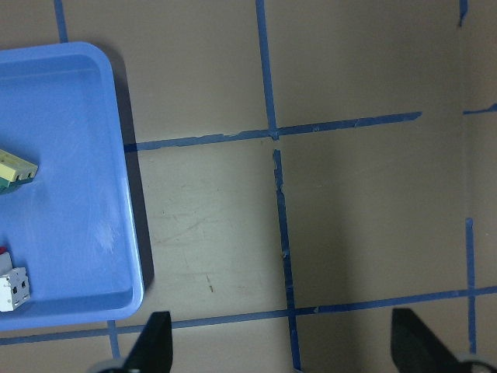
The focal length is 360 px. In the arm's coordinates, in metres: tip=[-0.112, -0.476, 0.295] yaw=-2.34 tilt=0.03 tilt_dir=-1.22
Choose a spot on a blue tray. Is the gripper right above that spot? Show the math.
Blue tray: pixel (67, 225)
Spot straight below the gripper: (259, 212)
Gap right in the picture ≈ -0.243 m
Gap up in the picture ≈ -0.012 m
Picture right, in the arm's axes = (cos(yaw), sin(yaw)) = (cos(-2.34), sin(-2.34)) = (-0.696, -0.718)
Picture up, in the arm's axes = (-sin(yaw), cos(yaw)) = (0.718, -0.696)
Move = gap right × picture right + gap up × picture up = -0.243 × (-0.696, -0.718) + (-0.012) × (0.718, -0.696) = (0.161, 0.183) m
Goal = tip + move = (-0.112, -0.476) + (0.161, 0.183) = (0.049, -0.293) m
Length of the move = √(0.161² + 0.183²) = 0.244 m
Lined up (within 0.02 m)? 0.244 ≥ 0.02, so no
